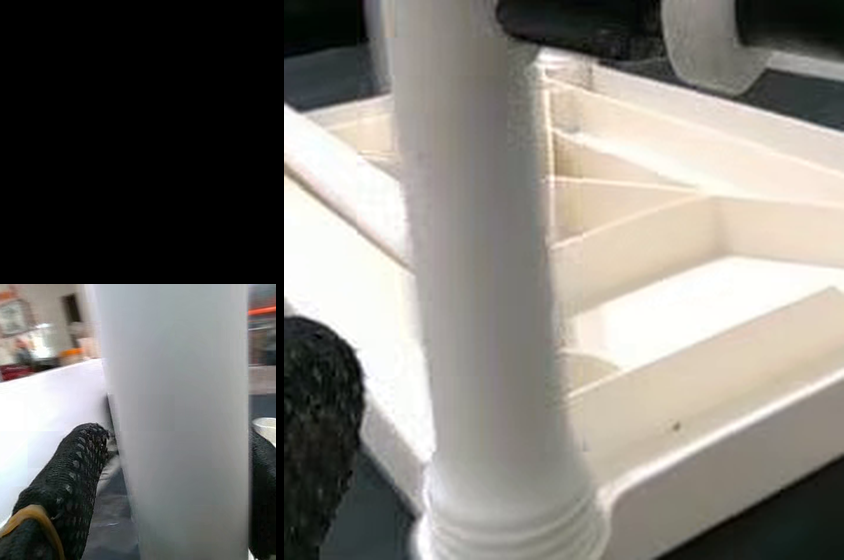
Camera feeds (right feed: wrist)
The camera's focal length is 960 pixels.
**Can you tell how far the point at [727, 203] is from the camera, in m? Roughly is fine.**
0.47

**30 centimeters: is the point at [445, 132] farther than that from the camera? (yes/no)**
no

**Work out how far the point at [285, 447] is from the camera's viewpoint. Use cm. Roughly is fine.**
8

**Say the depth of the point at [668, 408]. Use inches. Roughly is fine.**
12

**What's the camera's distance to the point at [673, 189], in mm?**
477

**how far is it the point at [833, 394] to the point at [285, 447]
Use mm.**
267

